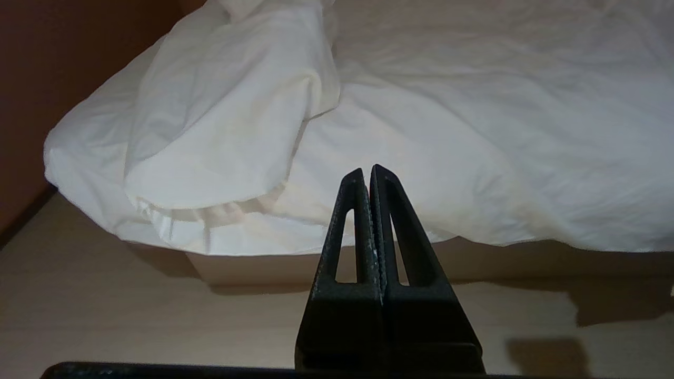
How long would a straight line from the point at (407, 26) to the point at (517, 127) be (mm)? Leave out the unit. 434
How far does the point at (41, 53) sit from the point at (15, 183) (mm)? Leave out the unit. 587
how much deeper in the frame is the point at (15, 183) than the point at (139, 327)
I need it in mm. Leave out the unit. 354
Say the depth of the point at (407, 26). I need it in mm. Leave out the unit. 827
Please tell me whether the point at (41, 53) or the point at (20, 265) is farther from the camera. point at (41, 53)
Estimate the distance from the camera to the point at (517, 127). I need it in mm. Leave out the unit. 540
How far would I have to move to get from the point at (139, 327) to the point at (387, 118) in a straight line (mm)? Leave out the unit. 937
